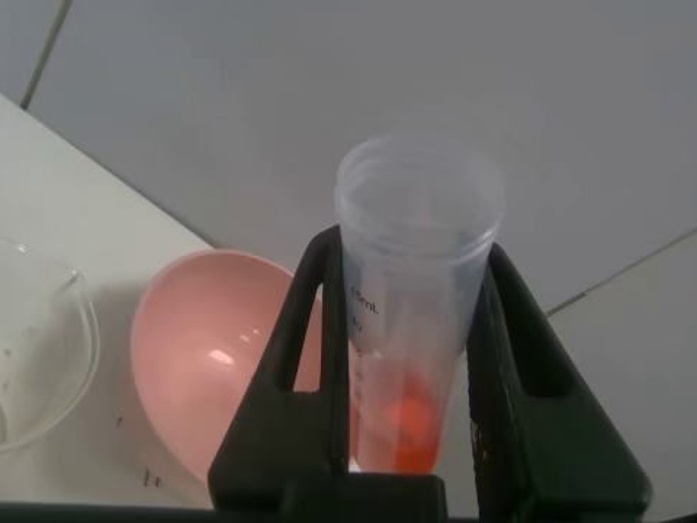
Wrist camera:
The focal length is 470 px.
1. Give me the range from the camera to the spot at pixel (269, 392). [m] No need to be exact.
0.08 m
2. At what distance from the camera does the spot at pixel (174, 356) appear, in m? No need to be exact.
0.29 m
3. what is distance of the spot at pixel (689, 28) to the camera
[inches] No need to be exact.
10 in
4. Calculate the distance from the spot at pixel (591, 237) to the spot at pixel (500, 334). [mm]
285 mm
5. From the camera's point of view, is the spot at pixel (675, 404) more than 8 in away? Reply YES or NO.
YES
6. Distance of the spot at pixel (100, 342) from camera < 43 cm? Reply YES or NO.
YES
